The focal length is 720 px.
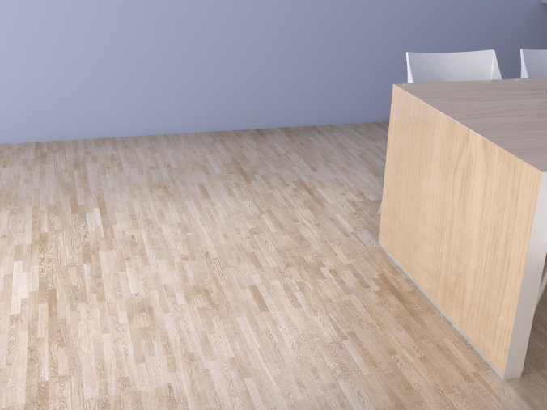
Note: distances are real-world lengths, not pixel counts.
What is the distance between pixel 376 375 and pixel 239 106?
2.59 meters

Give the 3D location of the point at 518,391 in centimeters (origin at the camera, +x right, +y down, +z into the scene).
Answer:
(77, 59, 223)

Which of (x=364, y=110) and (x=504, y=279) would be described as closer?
(x=504, y=279)

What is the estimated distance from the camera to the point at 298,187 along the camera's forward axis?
3.74 meters

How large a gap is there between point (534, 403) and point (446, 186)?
0.78 metres

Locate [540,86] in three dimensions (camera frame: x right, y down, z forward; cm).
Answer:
(109, -49, 291)

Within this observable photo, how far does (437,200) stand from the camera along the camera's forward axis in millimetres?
2598

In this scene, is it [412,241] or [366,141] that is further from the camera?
[366,141]

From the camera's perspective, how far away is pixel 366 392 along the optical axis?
221 centimetres

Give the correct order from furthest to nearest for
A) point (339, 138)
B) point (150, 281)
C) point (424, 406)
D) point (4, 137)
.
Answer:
point (339, 138) → point (4, 137) → point (150, 281) → point (424, 406)

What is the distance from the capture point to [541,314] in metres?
2.65

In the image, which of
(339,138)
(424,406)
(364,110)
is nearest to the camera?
(424,406)

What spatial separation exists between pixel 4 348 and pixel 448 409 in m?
1.44

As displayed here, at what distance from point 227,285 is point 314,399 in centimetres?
75

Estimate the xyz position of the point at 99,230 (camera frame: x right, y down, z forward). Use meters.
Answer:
(-0.77, 0.11, 3.22)

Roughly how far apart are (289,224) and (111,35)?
5.51ft

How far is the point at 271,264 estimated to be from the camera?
9.73ft

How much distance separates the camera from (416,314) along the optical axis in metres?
2.63

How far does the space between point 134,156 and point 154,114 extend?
42 cm

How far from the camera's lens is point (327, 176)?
3.89 metres

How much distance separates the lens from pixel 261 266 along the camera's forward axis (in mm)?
2944

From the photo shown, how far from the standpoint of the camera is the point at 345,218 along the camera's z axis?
3.39 meters

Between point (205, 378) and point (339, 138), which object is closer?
point (205, 378)
